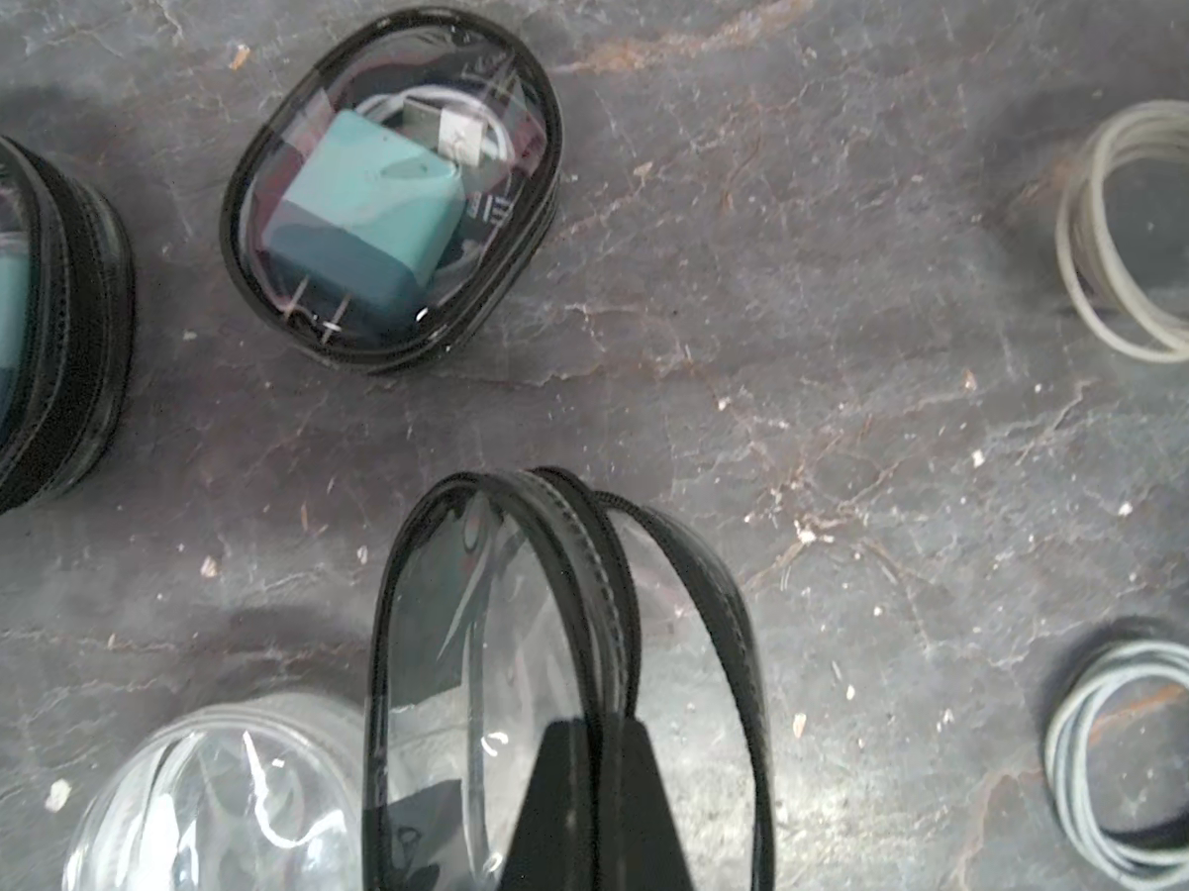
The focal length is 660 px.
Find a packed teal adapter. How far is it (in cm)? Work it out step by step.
Location: (363, 224)
Edge pixels: (330, 294), (406, 138)
Size in pixels = √((406 - 330)² + (294 - 138)²) = 174 px
Physical size ≈ 4.8 cm
Distance from the camera = focal length × physical size / size in pixels = 660 × 4.8 / 174 = 18.2 cm
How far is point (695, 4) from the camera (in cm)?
23.7
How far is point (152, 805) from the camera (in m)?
0.180
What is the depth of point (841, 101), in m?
0.237
